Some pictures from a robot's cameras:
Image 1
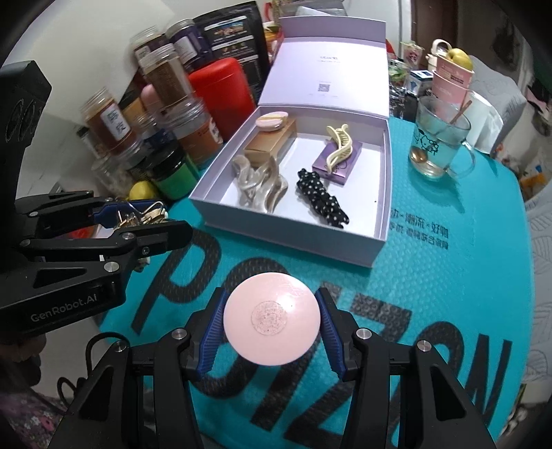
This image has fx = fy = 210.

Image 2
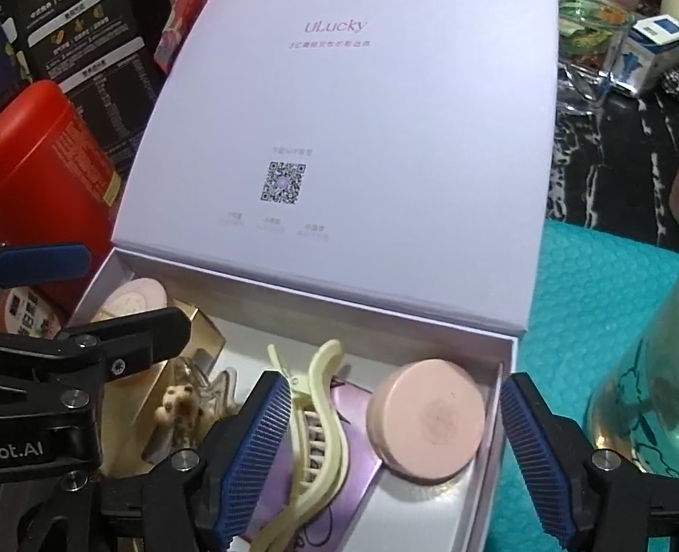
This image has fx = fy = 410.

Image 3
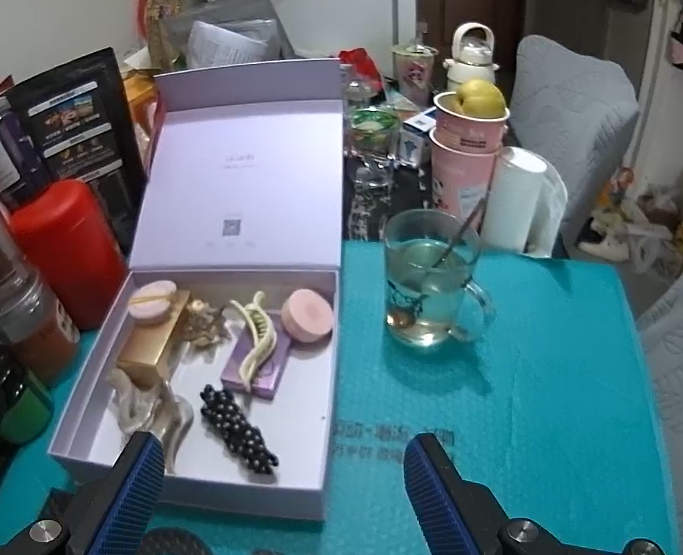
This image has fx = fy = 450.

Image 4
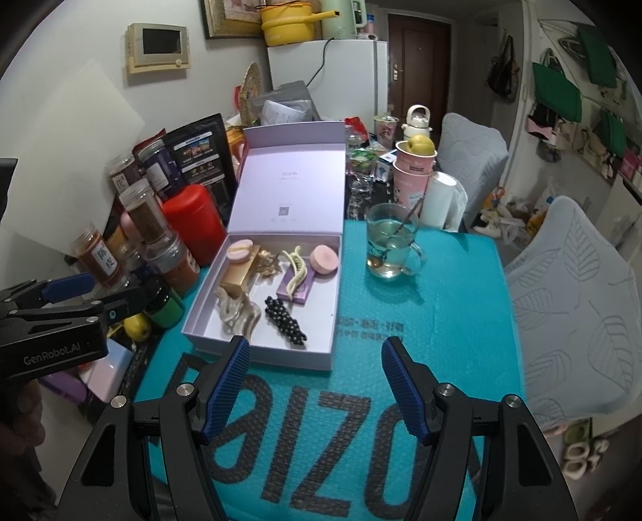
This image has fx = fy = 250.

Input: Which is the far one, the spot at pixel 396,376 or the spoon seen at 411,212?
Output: The spoon seen at 411,212.
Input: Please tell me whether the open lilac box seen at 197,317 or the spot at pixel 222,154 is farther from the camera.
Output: The spot at pixel 222,154.
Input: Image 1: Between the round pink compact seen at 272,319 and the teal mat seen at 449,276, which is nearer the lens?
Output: The round pink compact.
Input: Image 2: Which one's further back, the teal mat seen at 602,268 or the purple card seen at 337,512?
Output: The teal mat.
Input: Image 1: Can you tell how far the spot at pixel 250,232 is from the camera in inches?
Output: 9.8 inches.
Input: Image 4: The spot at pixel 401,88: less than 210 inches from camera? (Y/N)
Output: Y.
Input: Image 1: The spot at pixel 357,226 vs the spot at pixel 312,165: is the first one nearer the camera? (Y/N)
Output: Y.
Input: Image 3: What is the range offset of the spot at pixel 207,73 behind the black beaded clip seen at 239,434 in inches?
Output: 5.5 inches.
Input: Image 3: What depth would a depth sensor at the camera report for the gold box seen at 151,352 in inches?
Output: 14.8 inches.
